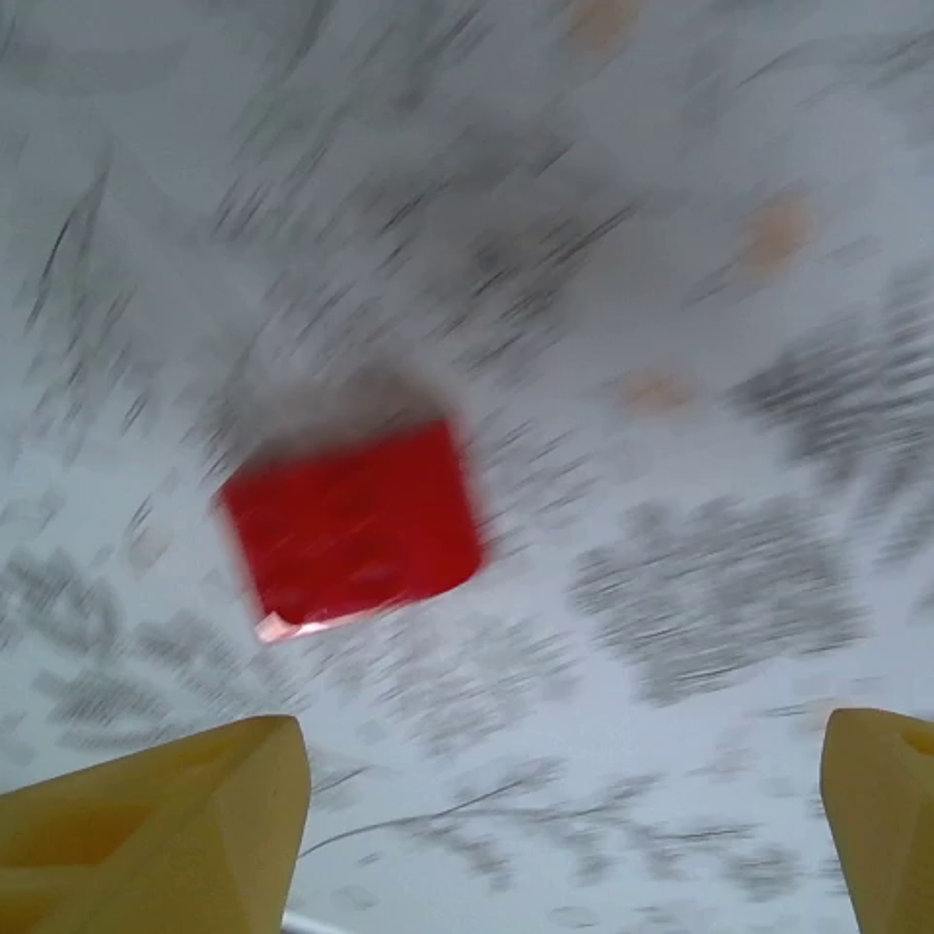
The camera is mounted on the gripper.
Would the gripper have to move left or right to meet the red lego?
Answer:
left
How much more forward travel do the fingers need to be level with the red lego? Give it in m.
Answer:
0.054
